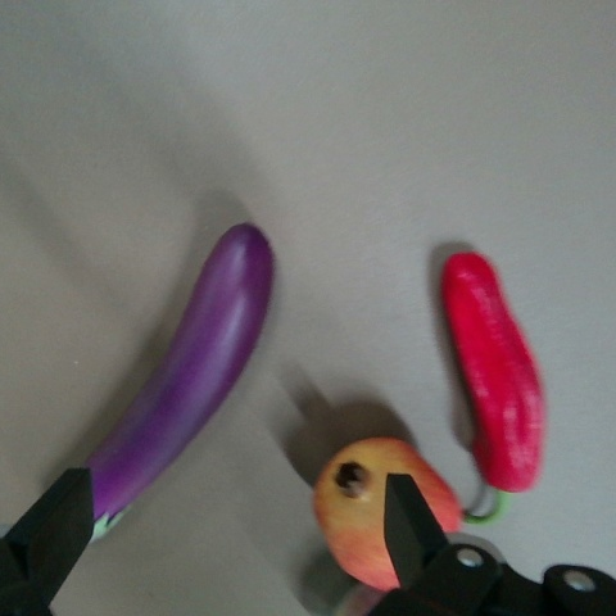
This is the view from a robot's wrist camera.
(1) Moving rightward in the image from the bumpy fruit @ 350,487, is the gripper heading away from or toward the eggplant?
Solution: away from
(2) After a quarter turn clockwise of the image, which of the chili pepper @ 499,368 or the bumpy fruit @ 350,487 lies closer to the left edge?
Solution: the bumpy fruit
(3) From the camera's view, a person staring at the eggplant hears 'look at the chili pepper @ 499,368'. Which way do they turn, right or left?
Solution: right
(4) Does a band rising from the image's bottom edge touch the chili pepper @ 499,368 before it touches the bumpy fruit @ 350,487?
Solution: no
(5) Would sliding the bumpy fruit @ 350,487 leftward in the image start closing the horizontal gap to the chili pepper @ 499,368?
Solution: no
